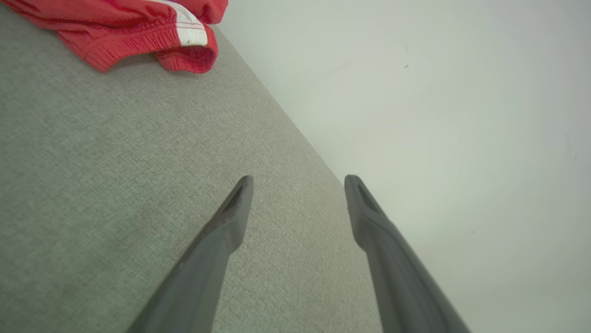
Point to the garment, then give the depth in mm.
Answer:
(138, 27), 178 mm

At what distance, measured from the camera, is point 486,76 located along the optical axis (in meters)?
0.498

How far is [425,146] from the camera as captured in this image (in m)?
0.598

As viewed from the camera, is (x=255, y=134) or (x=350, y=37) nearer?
(x=255, y=134)

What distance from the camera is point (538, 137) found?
543mm

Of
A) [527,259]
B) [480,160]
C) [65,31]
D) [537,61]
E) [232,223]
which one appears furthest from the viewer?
[527,259]

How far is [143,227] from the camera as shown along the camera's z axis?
146mm

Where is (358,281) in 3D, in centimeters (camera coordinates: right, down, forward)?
(9.2, 15.2, 32.3)

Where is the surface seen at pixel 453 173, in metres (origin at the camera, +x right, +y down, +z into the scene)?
(0.445, -0.009, 0.623)

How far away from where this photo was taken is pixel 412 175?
64.3 centimetres

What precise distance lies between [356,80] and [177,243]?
0.530 m

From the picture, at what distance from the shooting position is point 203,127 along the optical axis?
22.4 cm

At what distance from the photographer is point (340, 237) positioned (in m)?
0.342

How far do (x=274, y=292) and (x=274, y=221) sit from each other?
69 mm

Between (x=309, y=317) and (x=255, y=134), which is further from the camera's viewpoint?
(x=255, y=134)

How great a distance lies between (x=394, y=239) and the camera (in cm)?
7.4

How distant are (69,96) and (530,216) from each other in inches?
40.35

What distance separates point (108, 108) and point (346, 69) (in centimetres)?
50.0
